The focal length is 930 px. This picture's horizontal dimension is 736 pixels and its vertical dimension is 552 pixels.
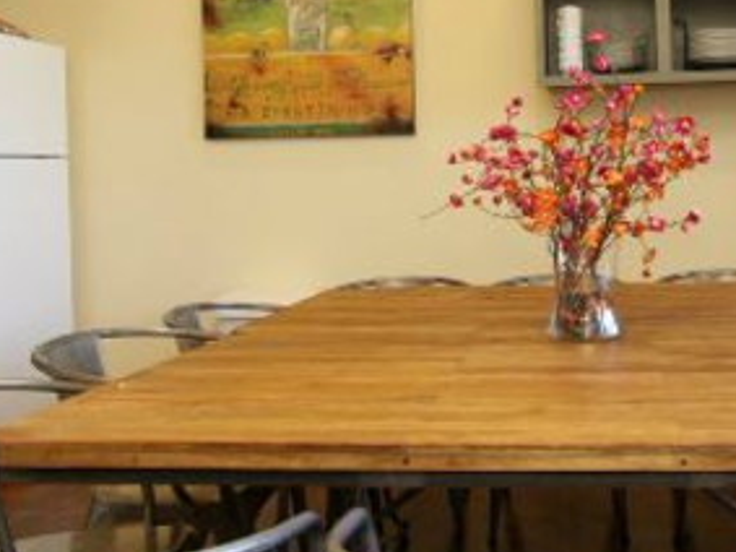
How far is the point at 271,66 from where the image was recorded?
407 centimetres

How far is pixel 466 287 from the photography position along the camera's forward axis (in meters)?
2.87

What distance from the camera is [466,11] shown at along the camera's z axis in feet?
12.6

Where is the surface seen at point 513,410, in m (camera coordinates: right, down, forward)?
(0.22, 0.19, 1.37)

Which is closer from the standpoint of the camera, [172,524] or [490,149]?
[172,524]

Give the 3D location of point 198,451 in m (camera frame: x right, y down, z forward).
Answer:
(-0.21, 0.22, 1.32)

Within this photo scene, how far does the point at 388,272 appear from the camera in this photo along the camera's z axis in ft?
13.3

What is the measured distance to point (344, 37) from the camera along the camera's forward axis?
156 inches

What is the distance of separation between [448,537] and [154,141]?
2.27 metres

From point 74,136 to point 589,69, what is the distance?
2.31 meters

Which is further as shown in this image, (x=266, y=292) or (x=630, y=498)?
(x=266, y=292)

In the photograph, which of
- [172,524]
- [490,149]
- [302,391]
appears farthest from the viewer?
[490,149]

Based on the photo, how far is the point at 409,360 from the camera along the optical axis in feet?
5.84

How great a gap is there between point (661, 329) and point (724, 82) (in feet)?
6.14

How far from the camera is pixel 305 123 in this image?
4067 millimetres

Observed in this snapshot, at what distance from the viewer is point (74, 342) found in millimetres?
2218

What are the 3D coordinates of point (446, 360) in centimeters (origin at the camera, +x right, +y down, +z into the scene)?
(16, 15, 176)

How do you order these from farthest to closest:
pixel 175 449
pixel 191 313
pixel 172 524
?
pixel 191 313
pixel 172 524
pixel 175 449

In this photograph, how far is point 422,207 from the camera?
13.1ft

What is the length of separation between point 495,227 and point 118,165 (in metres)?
1.71

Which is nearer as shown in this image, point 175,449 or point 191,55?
point 175,449

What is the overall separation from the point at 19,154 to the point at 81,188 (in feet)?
1.52

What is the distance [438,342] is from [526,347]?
0.64 ft
